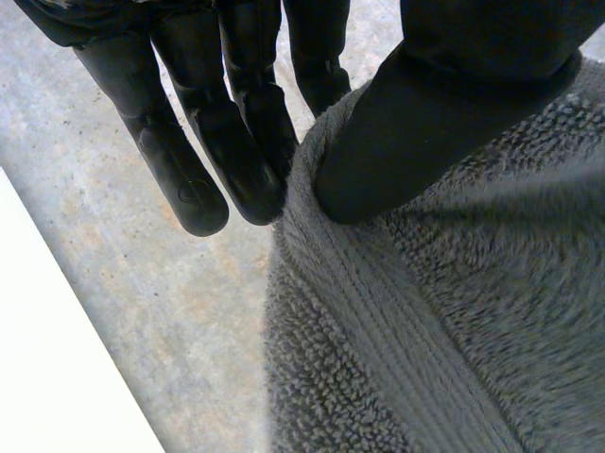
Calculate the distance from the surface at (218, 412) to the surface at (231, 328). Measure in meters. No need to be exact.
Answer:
0.15
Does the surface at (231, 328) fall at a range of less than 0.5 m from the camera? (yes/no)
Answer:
no
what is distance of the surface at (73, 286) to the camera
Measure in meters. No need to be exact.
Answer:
0.69
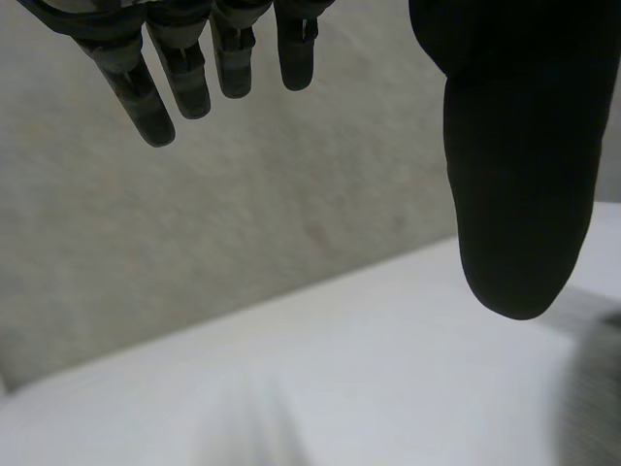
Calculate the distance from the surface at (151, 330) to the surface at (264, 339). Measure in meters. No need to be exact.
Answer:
0.24
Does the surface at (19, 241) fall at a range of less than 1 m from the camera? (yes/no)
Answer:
yes
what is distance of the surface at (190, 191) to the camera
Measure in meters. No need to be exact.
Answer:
0.68
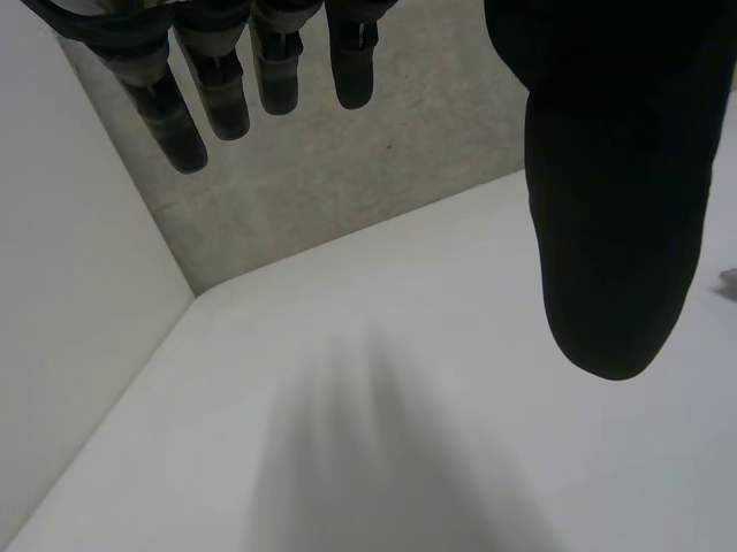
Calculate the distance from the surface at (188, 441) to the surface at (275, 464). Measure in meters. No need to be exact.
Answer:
0.09
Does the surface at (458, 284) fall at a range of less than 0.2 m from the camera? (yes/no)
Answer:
no
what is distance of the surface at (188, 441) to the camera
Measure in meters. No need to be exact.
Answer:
0.32
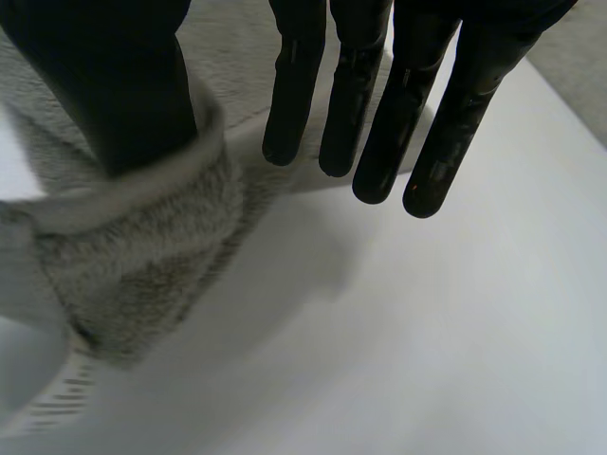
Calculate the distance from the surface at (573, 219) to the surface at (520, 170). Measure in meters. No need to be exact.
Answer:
0.09
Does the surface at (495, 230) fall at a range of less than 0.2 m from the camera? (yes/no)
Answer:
no
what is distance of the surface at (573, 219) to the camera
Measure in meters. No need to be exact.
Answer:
0.46
